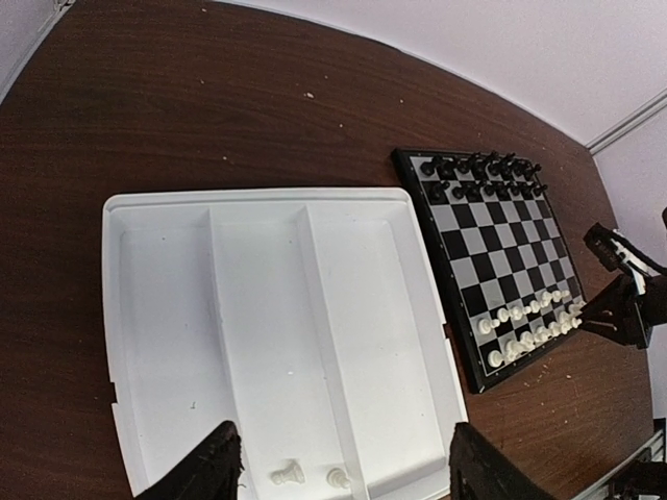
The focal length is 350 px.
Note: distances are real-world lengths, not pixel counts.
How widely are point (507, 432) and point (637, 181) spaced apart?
2.423ft

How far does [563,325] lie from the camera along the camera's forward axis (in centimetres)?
39.1

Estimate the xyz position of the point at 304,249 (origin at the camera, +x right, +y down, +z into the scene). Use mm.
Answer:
(-33, -9, 299)

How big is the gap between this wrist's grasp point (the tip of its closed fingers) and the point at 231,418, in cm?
18.1

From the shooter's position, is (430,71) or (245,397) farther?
(430,71)

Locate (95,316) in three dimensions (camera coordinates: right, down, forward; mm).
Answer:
(-192, 43, 223)

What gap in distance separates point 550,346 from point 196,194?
429 millimetres

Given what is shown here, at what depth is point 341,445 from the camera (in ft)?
0.85

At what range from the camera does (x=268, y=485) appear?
0.747 feet

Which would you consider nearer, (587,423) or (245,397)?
(245,397)

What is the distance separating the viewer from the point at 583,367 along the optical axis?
0.42m

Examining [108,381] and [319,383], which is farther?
[319,383]

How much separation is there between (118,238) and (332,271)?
0.615 feet

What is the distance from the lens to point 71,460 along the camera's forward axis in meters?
0.18

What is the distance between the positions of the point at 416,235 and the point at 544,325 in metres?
0.23

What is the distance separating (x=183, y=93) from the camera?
0.32 m

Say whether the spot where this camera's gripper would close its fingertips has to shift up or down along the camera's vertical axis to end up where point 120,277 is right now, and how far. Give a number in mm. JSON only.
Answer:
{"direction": "up", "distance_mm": 39}

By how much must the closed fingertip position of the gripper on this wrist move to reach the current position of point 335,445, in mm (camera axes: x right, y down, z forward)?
(-8, 98, 167)

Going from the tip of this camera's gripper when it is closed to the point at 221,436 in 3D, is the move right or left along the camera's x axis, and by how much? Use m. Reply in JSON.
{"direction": "left", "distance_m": 0.033}

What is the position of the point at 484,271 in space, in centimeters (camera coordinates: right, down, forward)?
(15.8, 1.3, 37.4)

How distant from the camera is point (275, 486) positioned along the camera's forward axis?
230 millimetres

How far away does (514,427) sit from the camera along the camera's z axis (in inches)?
13.34

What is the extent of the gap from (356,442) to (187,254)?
0.656ft

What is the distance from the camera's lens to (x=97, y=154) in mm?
262

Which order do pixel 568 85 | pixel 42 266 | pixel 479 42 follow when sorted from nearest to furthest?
pixel 42 266, pixel 479 42, pixel 568 85

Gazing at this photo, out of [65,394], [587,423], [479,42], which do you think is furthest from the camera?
[479,42]

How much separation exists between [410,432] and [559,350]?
0.879 feet
